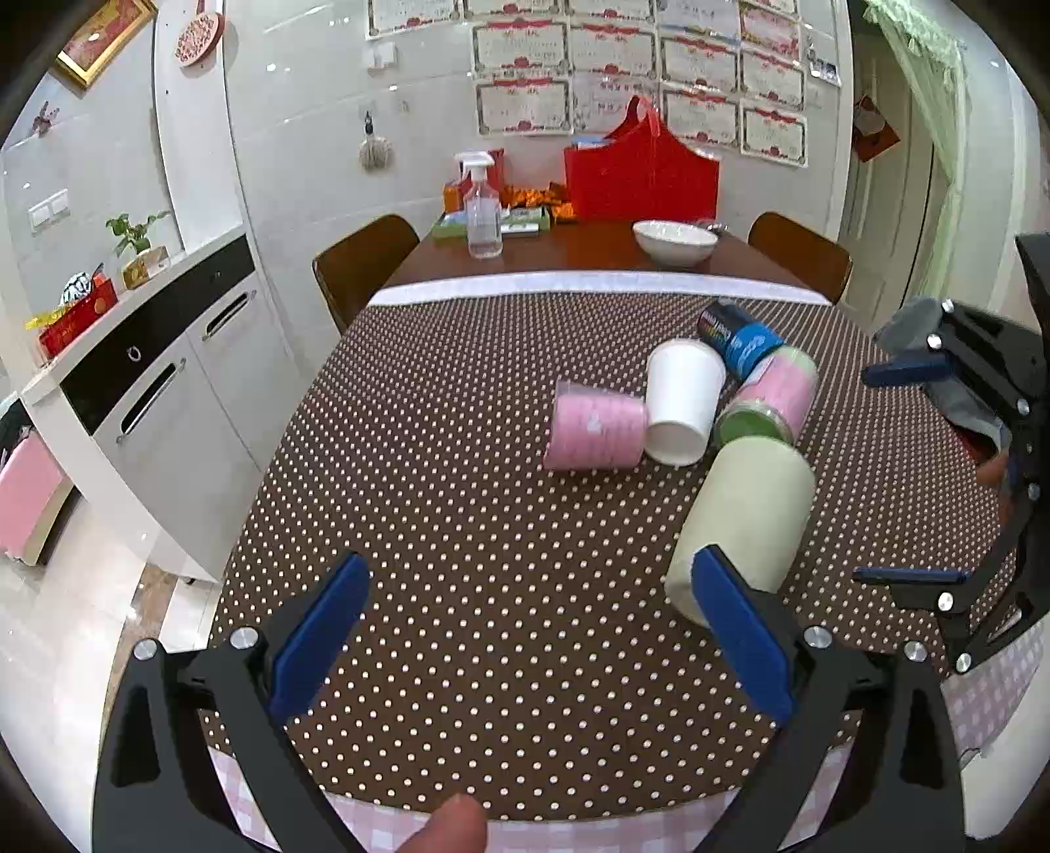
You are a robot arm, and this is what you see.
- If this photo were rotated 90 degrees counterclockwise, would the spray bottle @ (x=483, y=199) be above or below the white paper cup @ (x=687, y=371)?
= below
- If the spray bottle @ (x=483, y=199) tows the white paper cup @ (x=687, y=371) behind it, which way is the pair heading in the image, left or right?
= left
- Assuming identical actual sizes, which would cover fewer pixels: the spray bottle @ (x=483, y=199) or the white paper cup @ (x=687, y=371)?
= the spray bottle
